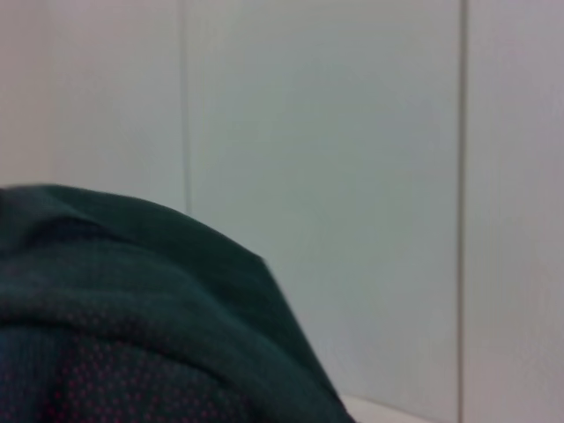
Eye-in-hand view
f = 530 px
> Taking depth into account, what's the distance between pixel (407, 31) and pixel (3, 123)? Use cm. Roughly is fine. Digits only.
99
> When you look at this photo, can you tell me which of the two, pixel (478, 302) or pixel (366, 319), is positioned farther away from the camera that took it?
pixel (366, 319)
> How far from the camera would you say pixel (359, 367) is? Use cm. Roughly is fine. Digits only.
54
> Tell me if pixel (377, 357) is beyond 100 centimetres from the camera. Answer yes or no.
No
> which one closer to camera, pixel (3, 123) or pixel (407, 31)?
pixel (407, 31)
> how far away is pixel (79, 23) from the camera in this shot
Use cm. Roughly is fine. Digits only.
88
